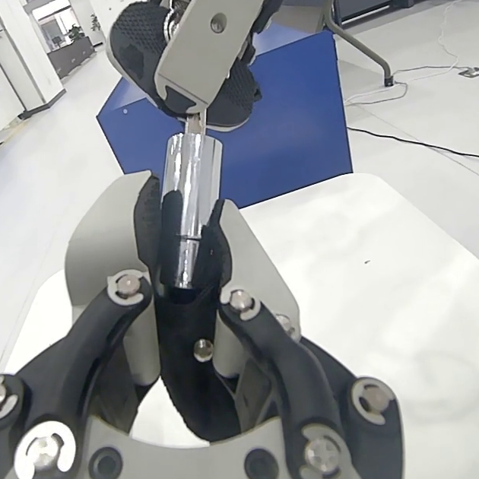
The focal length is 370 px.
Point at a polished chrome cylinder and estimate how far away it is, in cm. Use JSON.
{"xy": [194, 157], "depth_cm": 12.0}
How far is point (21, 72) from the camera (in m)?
5.716
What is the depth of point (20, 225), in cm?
247.9
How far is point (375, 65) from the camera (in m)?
2.756
